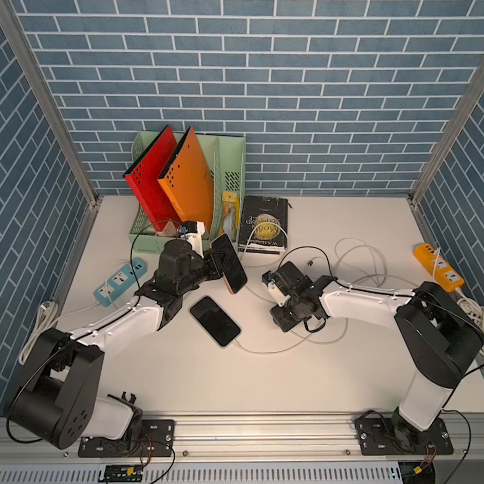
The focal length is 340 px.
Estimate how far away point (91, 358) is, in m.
0.442
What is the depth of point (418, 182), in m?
1.237
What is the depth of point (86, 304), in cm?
94.9
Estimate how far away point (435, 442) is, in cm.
74.4
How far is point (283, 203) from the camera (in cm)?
118.5
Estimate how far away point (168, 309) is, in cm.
65.2
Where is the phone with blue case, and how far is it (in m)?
(222, 329), 0.913 m
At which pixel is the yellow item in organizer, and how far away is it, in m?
(230, 224), 1.096 m
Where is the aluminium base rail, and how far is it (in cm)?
(259, 458), 73.7 cm
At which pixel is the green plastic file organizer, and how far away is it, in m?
(224, 157), 1.069 m
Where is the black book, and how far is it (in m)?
(264, 230), 1.102 m
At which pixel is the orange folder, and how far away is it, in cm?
(183, 177), 88.6 cm
